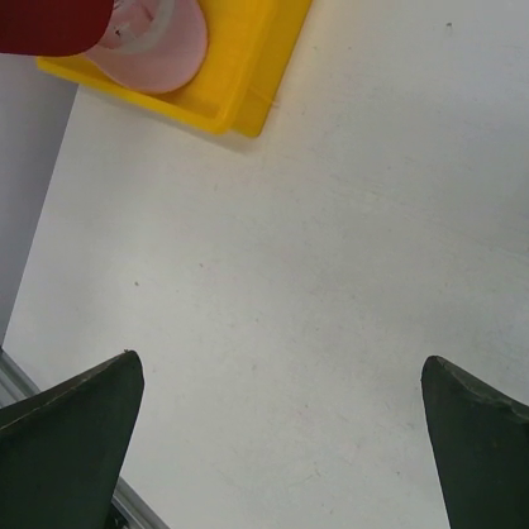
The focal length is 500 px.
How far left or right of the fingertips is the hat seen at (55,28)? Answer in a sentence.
For the fingers to line up with the hat seen at (55,28), the hand should shift 20.2 centimeters left.
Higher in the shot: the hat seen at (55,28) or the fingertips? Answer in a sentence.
The hat seen at (55,28) is higher in the shot.
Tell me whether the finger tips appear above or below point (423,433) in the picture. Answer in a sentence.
In the picture, the finger tips are above point (423,433).
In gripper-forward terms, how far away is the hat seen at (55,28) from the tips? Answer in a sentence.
The along-axis distance from the fingertips to the hat seen at (55,28) works out to 35.9 centimeters.
